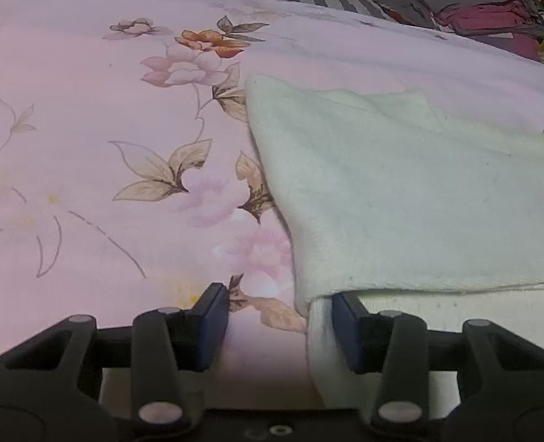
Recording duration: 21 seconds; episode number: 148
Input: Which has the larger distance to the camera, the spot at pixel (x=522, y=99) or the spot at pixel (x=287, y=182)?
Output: spot at pixel (x=522, y=99)
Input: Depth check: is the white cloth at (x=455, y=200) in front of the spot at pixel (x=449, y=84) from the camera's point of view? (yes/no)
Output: yes
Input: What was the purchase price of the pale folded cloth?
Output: The photo cannot show that.
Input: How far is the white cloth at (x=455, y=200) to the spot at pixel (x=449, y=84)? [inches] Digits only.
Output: 6.8
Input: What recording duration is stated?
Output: 21 seconds
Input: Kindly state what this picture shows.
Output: The picture shows a pale folded cloth on a pink floral fabric, with a black gripper in the foreground.
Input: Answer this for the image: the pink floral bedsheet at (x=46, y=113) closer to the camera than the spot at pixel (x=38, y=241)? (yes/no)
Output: no
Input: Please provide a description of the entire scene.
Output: A pale, slightly greenish-white cloth lies folded on a pink surface printed with flowers and leaves. Black gripper fingers are visible along the bottom edge, close to the cloth. Part of a dark reddish item and something striped appear in the background at the upper right.
